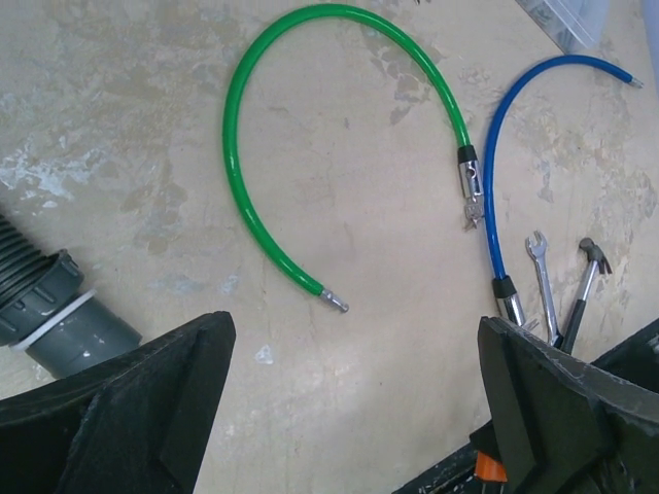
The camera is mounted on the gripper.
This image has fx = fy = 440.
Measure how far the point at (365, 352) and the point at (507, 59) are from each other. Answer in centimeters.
Approx. 41 cm
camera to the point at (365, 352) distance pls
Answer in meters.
Approx. 0.43 m
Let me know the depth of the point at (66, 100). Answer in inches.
Approx. 14 in
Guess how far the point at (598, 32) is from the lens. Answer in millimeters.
Approx. 577 mm
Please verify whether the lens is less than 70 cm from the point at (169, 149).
Yes
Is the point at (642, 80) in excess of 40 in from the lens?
No
